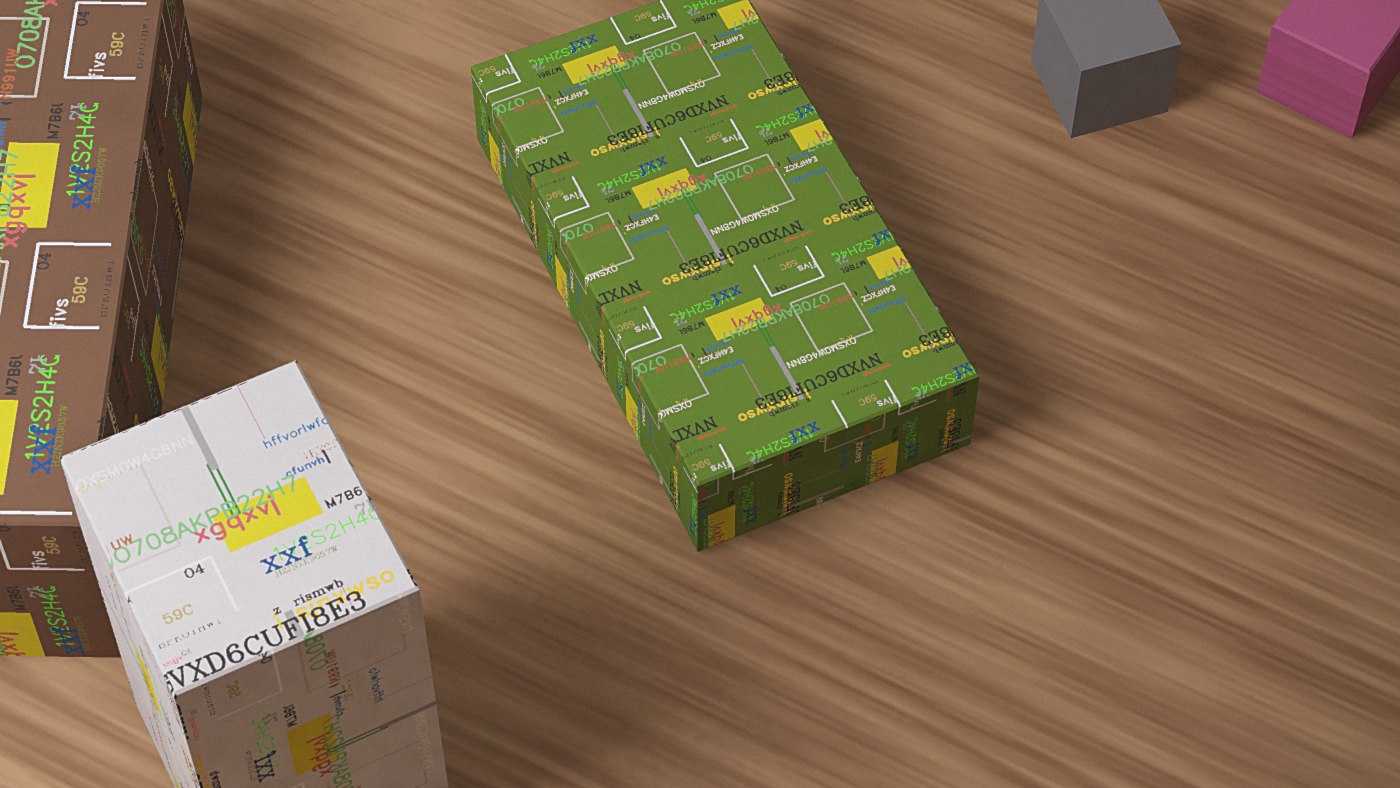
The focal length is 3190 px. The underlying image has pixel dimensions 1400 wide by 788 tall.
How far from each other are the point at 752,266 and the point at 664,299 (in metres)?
0.03

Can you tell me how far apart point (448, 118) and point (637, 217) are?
99mm

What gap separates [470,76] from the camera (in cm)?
103.1

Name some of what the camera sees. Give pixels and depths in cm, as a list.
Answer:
- box [722,263]: 94.3 cm

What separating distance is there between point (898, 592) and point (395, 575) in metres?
0.20

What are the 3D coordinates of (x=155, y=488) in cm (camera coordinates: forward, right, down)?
(78.7, -13.4, 2.3)

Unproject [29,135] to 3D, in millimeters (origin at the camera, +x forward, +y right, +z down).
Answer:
(923, -194, -75)

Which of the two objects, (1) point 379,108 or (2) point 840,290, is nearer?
(2) point 840,290

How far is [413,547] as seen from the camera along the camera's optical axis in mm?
933

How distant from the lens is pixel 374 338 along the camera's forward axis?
0.97m

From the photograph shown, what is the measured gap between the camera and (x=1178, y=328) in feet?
3.20

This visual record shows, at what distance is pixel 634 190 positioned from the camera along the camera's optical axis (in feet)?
3.14

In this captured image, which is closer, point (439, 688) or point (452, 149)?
point (439, 688)

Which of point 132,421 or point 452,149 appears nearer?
point 132,421

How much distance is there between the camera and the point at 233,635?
764 mm

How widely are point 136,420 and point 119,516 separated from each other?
138mm

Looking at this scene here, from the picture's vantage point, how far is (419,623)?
785 mm

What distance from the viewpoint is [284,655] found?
2.512 feet
